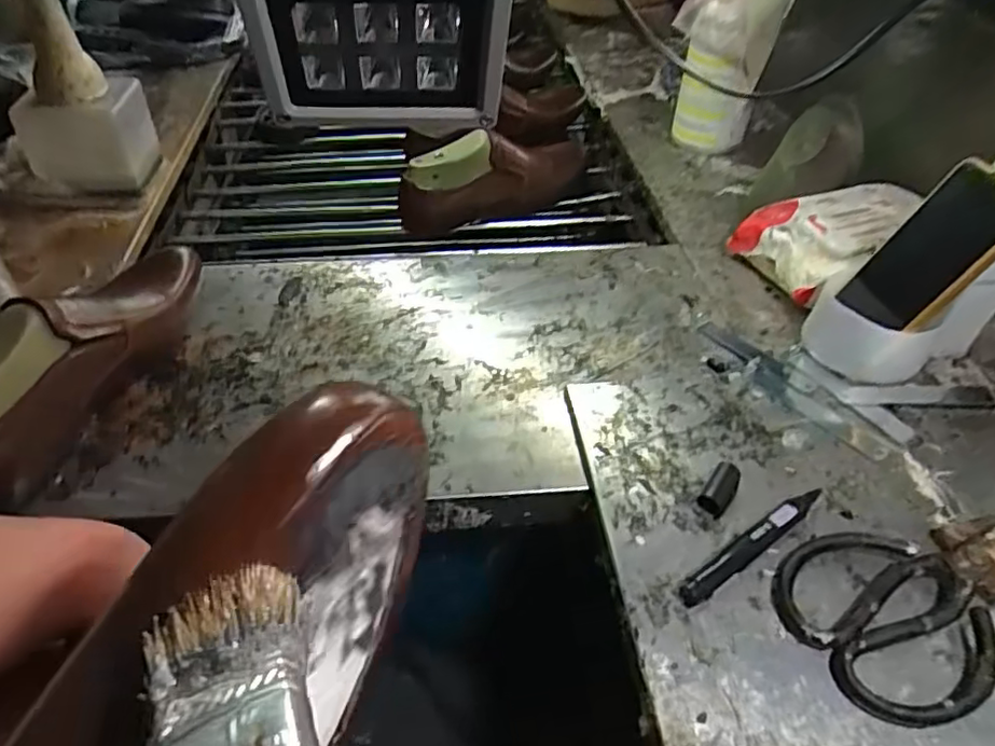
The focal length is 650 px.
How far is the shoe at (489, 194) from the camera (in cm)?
81.3
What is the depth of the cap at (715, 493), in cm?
43.7
